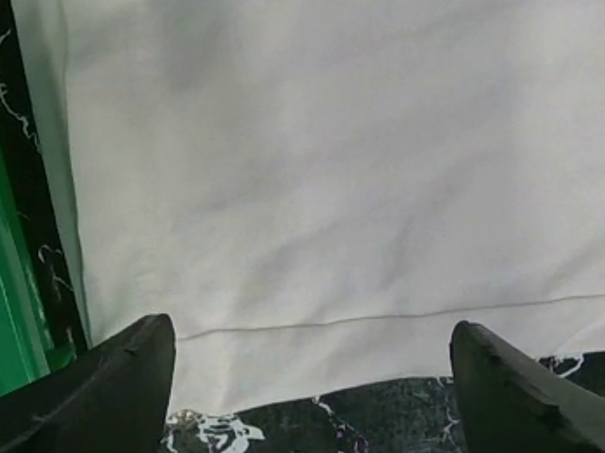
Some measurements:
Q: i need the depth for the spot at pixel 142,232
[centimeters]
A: 24.2 centimeters.
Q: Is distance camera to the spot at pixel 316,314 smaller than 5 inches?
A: No.
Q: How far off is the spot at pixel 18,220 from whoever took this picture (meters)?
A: 0.236 meters.
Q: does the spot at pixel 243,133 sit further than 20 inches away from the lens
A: No.
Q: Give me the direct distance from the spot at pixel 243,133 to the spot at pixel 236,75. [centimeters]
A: 1.9 centimeters.
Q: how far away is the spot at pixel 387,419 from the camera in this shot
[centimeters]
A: 27.7 centimeters.
